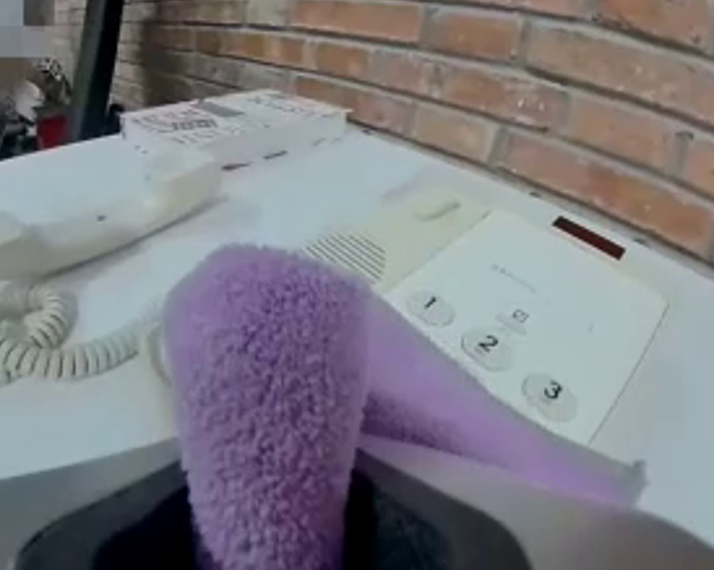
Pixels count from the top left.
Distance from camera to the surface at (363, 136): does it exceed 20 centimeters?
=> Yes.
